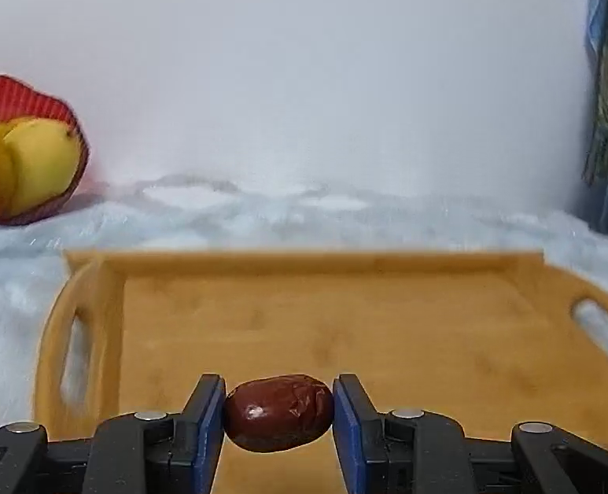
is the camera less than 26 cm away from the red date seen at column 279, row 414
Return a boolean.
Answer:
true
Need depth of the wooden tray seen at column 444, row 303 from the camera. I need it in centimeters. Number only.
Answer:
41.6
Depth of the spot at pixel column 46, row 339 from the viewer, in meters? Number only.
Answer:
0.267
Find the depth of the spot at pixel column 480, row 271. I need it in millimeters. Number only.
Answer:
466
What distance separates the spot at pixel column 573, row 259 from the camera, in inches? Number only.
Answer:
22.4
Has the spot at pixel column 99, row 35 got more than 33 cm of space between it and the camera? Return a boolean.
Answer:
true
